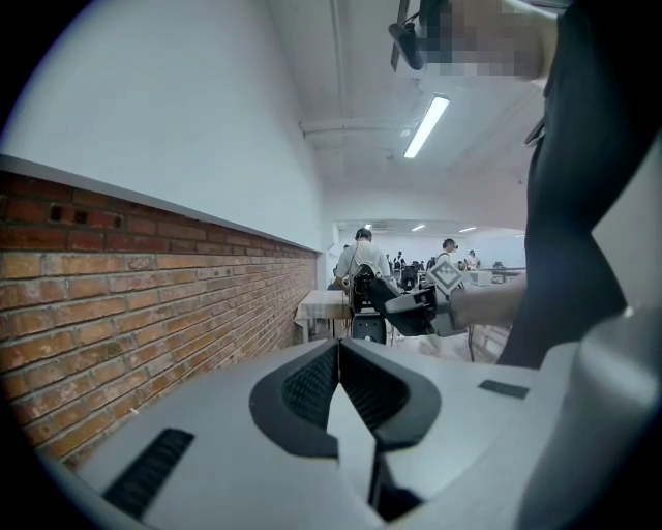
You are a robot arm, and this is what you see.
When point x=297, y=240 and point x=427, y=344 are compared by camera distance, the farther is point x=427, y=344.
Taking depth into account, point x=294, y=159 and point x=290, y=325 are 1.74 m apart.
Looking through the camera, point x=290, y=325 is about 1.62 m away.
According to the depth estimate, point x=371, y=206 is 3.17 m from the camera.
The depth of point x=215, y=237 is 0.65 m.
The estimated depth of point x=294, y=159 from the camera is 1.38 m.
